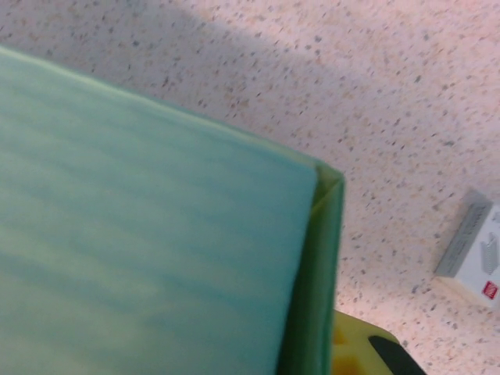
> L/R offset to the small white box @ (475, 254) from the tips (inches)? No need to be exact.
right 5
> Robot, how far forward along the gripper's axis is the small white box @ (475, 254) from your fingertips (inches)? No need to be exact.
3
